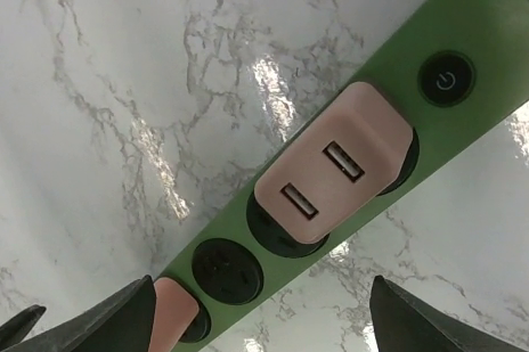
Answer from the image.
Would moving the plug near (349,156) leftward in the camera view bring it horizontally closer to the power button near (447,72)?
no

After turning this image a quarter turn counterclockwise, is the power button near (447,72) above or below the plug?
above

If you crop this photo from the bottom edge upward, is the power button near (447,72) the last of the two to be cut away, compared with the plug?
yes

